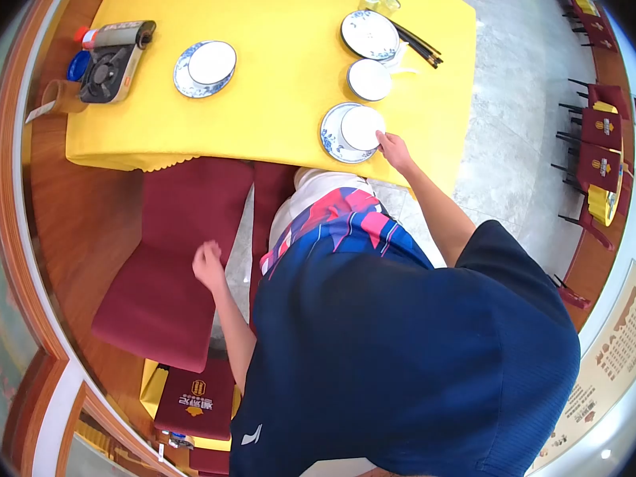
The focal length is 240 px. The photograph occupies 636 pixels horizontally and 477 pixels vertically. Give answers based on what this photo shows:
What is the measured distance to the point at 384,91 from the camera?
51.8 centimetres

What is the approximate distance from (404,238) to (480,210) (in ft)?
6.011

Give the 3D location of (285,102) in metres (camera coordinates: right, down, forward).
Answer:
(-0.080, -0.339, 0.539)

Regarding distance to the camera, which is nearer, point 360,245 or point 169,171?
point 360,245

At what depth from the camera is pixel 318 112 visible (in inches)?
21.95

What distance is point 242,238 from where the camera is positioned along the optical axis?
1.466 meters

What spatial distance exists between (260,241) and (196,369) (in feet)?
1.803

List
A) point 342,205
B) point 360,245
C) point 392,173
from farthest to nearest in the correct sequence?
point 392,173, point 342,205, point 360,245

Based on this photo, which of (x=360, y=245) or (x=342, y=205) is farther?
(x=342, y=205)

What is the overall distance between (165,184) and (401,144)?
85.1cm

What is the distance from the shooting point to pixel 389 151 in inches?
20.96

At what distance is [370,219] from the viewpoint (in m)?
0.383

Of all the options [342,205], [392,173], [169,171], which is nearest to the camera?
[342,205]

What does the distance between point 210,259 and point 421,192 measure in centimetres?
50.2

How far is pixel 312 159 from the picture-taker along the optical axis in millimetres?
604

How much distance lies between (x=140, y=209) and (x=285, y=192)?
664mm

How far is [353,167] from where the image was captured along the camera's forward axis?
2.076ft

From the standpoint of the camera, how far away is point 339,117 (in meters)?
0.558

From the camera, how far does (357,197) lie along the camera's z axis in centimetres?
50.0

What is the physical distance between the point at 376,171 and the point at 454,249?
0.340m

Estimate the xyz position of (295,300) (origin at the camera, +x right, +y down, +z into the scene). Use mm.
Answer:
(-27, 76, 291)

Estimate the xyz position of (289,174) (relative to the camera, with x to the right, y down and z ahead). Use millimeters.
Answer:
(-104, -234, 869)
